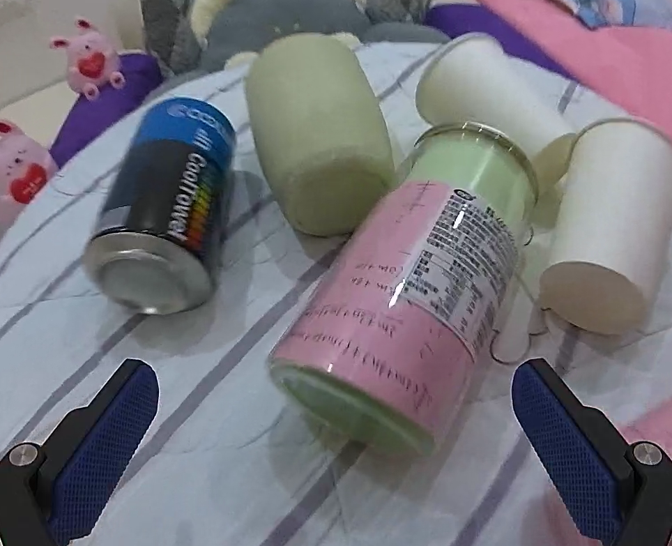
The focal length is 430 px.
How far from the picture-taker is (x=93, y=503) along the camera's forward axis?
7.1 centimetres

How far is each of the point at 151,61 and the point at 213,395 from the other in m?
0.846

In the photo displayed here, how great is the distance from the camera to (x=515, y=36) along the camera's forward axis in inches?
25.94

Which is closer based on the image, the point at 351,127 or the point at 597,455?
the point at 597,455

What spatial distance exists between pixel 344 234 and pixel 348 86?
7.9 cm

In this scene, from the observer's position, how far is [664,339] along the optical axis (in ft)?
0.538

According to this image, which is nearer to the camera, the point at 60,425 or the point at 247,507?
the point at 60,425

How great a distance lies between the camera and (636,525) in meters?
0.048

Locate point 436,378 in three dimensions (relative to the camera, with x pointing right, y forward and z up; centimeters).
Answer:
(3.0, 12.3, -3.2)

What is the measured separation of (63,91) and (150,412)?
1.241 metres

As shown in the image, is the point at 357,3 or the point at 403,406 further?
the point at 357,3

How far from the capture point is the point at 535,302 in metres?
0.190

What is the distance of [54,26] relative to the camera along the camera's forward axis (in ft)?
2.792

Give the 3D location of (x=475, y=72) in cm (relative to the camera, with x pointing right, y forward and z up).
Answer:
(7.8, 21.2, 11.0)

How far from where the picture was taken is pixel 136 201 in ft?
0.568

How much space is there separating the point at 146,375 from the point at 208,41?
80.2cm

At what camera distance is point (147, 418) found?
0.334 feet
